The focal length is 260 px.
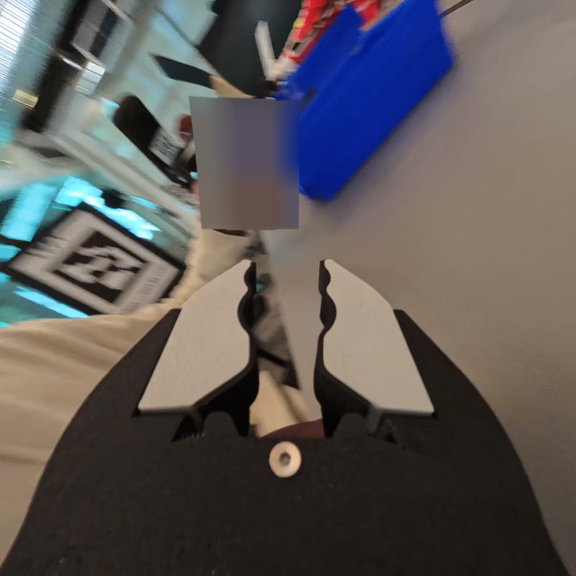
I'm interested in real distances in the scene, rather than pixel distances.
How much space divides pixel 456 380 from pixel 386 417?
0.02 m

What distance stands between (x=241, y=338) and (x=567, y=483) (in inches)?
5.55

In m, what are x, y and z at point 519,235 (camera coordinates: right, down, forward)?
(0.152, -0.035, 0.168)

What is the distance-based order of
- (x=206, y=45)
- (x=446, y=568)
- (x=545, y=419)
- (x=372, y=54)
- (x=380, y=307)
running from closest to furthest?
(x=446, y=568) < (x=380, y=307) < (x=545, y=419) < (x=372, y=54) < (x=206, y=45)

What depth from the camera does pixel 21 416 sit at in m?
0.25

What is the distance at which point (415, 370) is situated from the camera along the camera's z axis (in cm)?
7.2

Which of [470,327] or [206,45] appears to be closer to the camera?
[470,327]

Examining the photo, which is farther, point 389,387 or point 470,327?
point 470,327

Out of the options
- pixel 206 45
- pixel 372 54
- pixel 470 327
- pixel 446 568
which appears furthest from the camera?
pixel 206 45

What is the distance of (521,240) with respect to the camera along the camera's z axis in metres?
0.17

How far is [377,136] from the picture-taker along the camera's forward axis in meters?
0.39

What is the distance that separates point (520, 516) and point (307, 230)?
408 mm

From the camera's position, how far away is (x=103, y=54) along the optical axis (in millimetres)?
3214

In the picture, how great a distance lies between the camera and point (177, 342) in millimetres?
79

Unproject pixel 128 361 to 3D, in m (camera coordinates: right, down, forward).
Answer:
(-0.045, 0.021, 0.073)

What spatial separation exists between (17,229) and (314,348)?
477.1 cm

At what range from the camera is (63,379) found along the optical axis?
0.30m

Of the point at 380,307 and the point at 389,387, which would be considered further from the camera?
the point at 380,307

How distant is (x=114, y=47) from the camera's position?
10.521 feet

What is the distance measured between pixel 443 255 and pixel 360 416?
0.19 meters

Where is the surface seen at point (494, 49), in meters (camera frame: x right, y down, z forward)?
(0.254, -0.293, 0.308)

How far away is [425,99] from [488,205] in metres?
0.28

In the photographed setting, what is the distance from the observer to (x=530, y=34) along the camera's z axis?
0.27m
